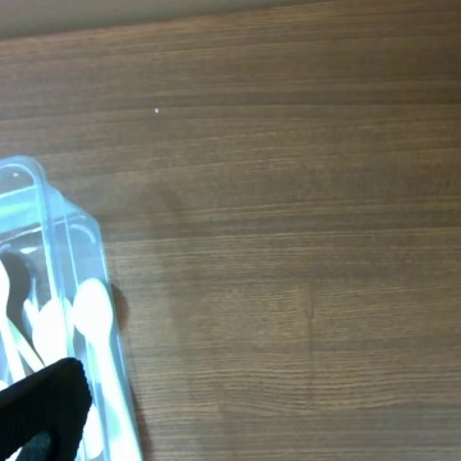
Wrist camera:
the white spoon seen at column 91, row 302 L/R: left
tool tip to the white spoon seen at column 91, row 302 along axis (mm): 216
